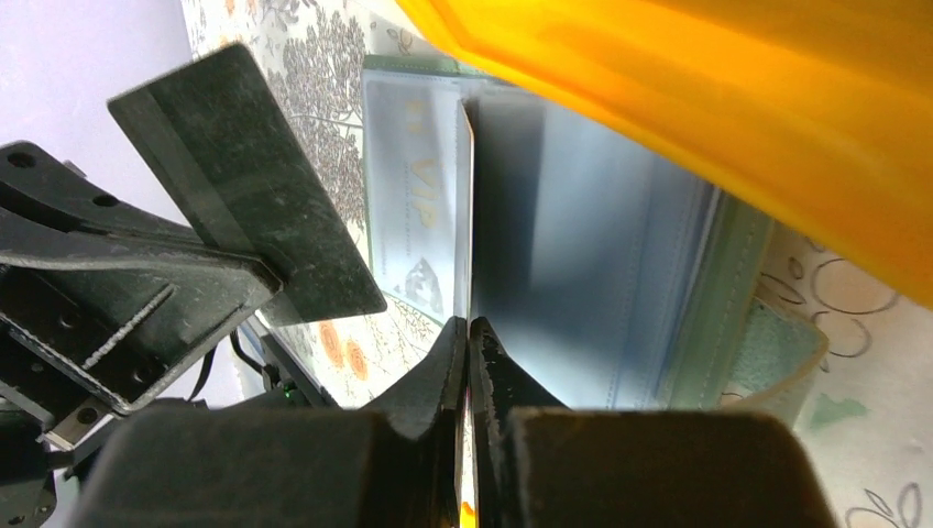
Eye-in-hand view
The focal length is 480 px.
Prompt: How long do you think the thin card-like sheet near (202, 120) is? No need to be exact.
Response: 8 centimetres

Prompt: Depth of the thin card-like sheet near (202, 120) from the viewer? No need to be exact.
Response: 13 centimetres

